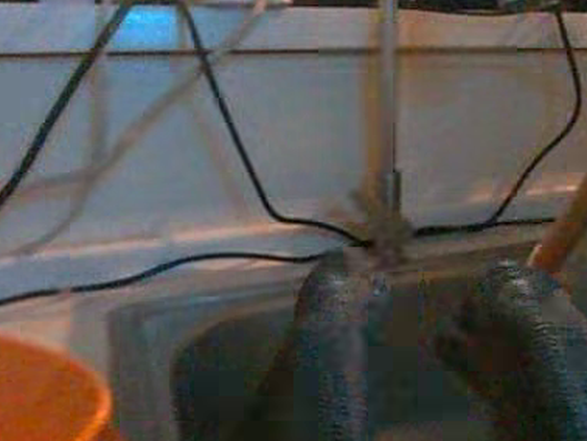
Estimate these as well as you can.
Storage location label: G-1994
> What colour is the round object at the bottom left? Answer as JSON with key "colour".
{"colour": "orange"}
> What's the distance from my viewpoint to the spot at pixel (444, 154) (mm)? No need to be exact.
658 millimeters.
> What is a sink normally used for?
Washing things
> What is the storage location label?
The storage location label is G-1994.
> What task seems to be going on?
Reaching over a sink
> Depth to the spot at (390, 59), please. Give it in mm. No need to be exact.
552 millimeters.
